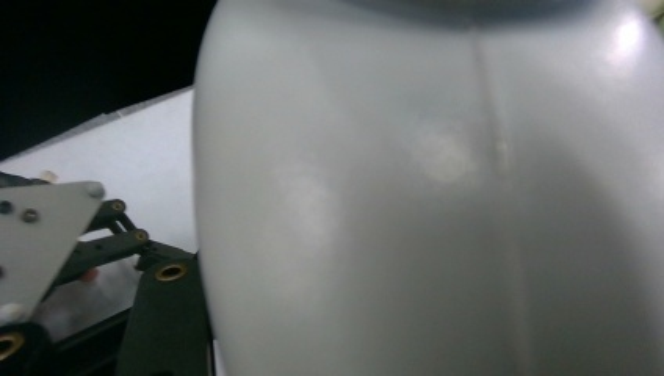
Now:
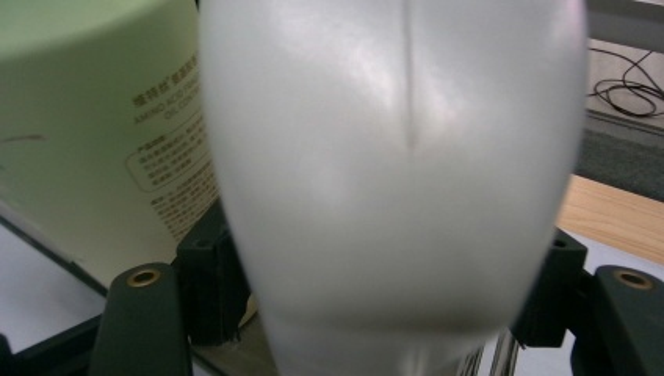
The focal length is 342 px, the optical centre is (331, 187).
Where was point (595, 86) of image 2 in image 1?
out of view
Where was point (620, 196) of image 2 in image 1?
out of view
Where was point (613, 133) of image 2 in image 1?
out of view
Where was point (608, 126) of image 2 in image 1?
out of view
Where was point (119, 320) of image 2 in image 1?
on the gripper
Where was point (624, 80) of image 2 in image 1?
out of view
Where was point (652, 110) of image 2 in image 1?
out of view
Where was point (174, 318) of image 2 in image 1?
on the gripper
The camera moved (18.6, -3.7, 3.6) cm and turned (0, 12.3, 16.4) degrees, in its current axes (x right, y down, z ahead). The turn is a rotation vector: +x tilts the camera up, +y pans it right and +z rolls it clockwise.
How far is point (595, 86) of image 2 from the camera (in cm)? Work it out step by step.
In image 1: out of view, so can't triangulate
Estimated depth ≈ 147.6 cm
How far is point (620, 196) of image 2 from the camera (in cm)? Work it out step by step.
In image 1: out of view, so can't triangulate
Estimated depth ≈ 29.8 cm
